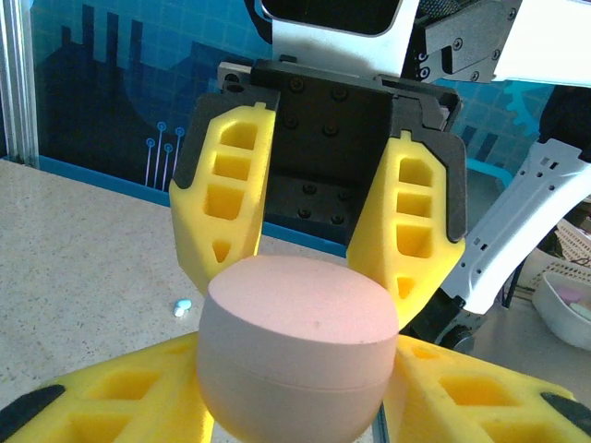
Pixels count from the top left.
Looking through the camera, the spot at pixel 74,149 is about 731 mm away.
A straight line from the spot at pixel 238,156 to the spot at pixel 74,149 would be 773 mm long.
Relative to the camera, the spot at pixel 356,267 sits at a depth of 122 mm.
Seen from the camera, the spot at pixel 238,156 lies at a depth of 106 mm.
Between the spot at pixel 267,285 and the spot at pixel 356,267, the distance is 56 mm.
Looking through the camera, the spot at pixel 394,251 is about 98 mm away.
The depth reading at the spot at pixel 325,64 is 142 mm.
